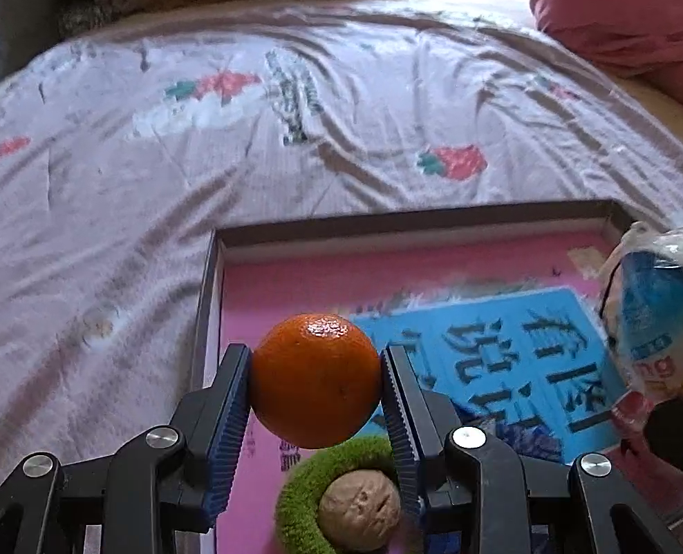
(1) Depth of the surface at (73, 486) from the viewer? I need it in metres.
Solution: The depth is 0.065 metres.
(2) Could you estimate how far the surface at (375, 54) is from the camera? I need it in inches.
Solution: It's about 21.1 inches away.
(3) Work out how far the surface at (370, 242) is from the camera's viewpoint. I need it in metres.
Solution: Its depth is about 0.273 metres.
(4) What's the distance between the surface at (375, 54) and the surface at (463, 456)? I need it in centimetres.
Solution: Straight line: 57.5 centimetres.
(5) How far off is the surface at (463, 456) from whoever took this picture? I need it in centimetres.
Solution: It's 7.7 centimetres away.
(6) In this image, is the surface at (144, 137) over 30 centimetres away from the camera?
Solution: Yes.
